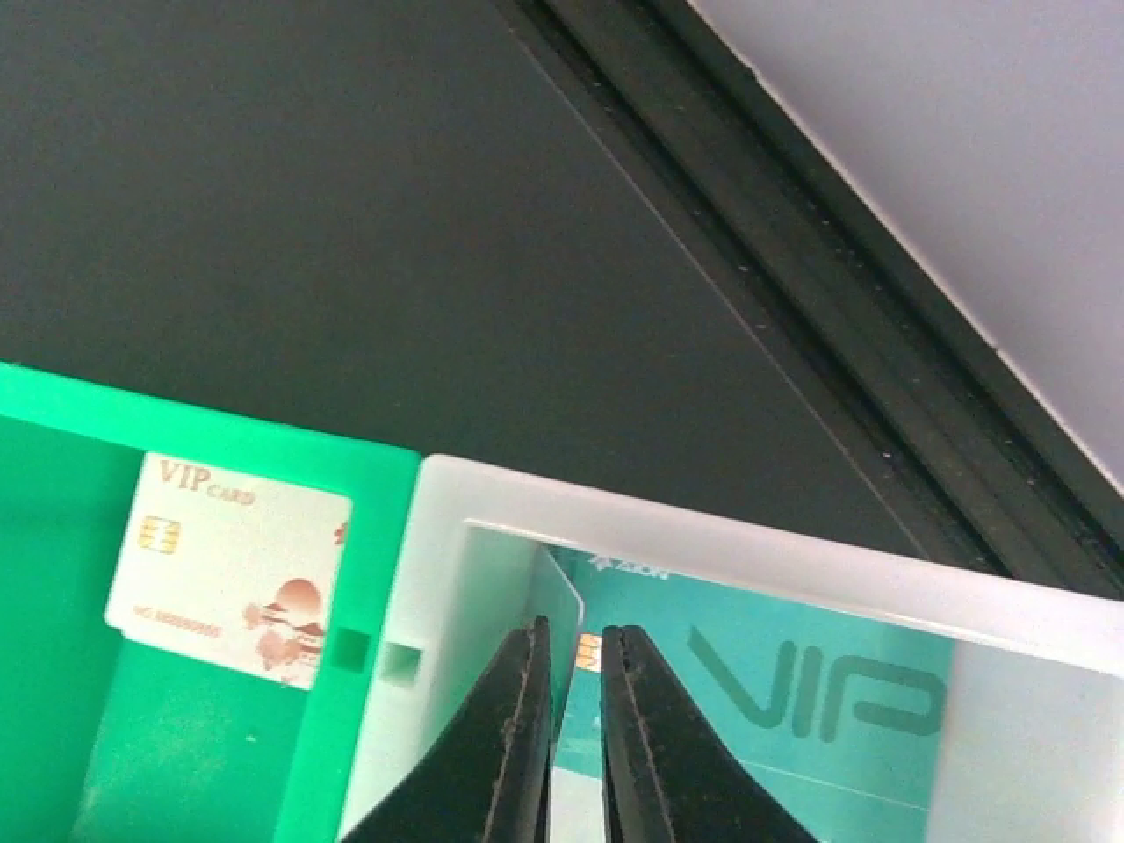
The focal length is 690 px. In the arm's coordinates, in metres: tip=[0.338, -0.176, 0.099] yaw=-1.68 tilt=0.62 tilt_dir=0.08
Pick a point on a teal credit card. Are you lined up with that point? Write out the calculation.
Teal credit card: at (826, 701)
Spot straight below the gripper: (614, 605)
Gap right in the image ≈ 0.047 m
Gap up in the image ≈ -0.020 m
Image right, in the arm's axes = (cos(yaw), sin(yaw)) = (cos(-1.68), sin(-1.68)) = (-0.109, -0.994)
Image up, in the arm's axes = (-sin(yaw), cos(yaw)) = (0.994, -0.109)
Move = gap right × image right + gap up × image up = 0.047 × (-0.109, -0.994) + (-0.020) × (0.994, -0.109) = (-0.025, -0.045) m
New position = tip + move = (0.338, -0.176) + (-0.025, -0.045) = (0.313, -0.221) m
Distance to move = √((-0.025)² + (-0.045)²) = 0.051 m
Lined up (within 0.02 m)? 0.051 ≥ 0.02, so no
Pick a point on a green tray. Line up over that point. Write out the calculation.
Green tray: at (130, 742)
Spot straight below the gripper: (614, 605)
Gap right in the image ≈ -0.144 m
Gap up in the image ≈ -0.043 m
Image right, in the arm's axes = (cos(yaw), sin(yaw)) = (cos(-1.68), sin(-1.68)) = (-0.109, -0.994)
Image up, in the arm's axes = (-sin(yaw), cos(yaw)) = (0.994, -0.109)
Move = gap right × image right + gap up × image up = -0.144 × (-0.109, -0.994) + (-0.043) × (0.994, -0.109) = (-0.027, 0.148) m
New position = tip + move = (0.338, -0.176) + (-0.027, 0.148) = (0.311, -0.028) m
Distance to move = √((-0.027)² + 0.148²) = 0.150 m
Lined up already (within 0.02 m)? 0.150 ≥ 0.02, so no
